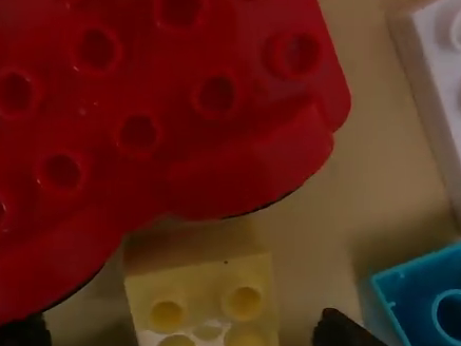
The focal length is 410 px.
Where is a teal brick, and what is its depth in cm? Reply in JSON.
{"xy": [453, 314], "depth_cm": 10.4}
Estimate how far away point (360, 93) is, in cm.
10.1
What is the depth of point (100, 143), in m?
0.08
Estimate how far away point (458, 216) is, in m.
0.11
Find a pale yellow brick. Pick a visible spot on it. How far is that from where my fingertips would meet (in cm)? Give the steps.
Where the fingertips would meet: pixel (179, 331), depth ≈ 9.5 cm
Pale yellow brick: pixel (207, 322), depth ≈ 9.2 cm
Ahead = object depth − fingertip depth = 9.2 − 9.5 = -0.3 cm
Right of the fingertips ≈ 0.6 cm
Down from the fingertips ≈ -0.3 cm
Distance = √(ahead² + right² + down²) = √((-0.3)² + 0.6² + (-0.3)²) = 0.7 cm
